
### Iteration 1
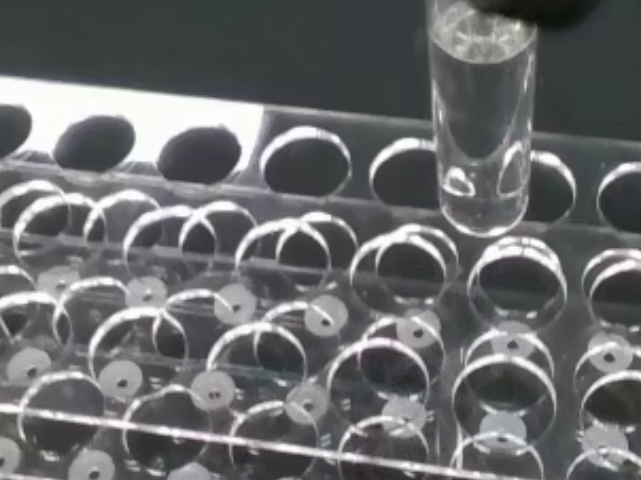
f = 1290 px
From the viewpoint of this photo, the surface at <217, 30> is fifteen inches away.
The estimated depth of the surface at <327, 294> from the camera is thirteen inches.

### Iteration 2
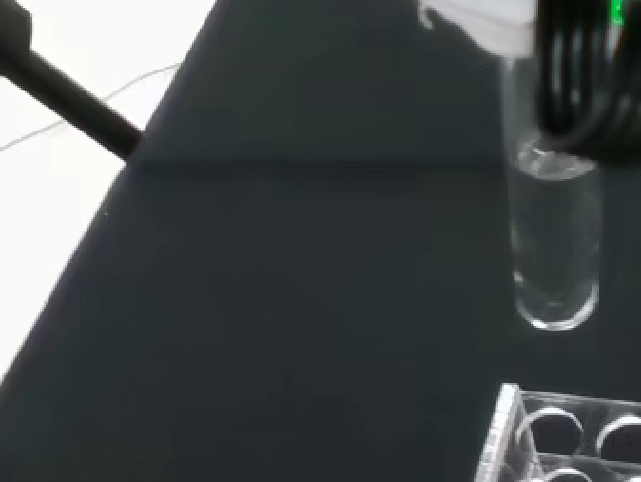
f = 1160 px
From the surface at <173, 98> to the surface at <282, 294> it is six inches.
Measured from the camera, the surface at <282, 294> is nineteen inches away.
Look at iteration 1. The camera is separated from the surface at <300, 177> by fourteen inches.
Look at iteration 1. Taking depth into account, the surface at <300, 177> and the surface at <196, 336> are two inches apart.
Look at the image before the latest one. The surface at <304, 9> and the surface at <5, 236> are five inches apart.
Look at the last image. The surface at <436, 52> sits twenty-three inches from the camera.
